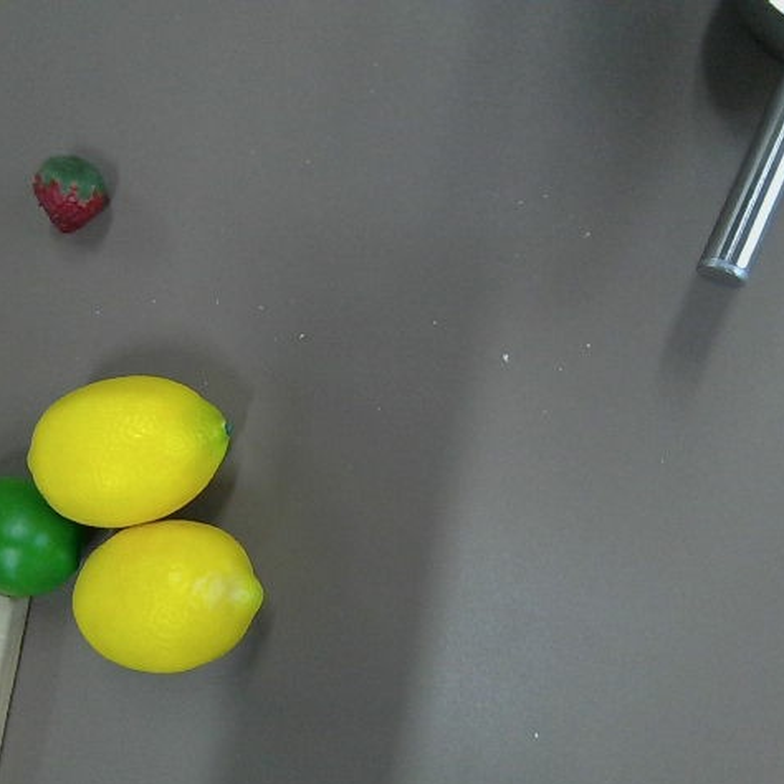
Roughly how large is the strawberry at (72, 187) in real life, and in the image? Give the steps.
Actual size ~ 3.0 cm
Endpoints: (44, 208), (96, 170)
Size in the image = sqrt((96 - 44)**2 + (208 - 170)**2) = 64 px
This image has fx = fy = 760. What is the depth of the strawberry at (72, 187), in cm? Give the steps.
Depth = focal length * actual size / size in the image = 760 * 3.0 / 64 = 35.6 cm
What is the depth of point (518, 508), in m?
0.35
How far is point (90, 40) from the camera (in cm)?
38.0
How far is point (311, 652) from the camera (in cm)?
37.1
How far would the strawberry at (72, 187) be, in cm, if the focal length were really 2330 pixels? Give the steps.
Depth = focal length * actual size / size in the image = 2330 * 3.0 / 64 = 109.2 cm
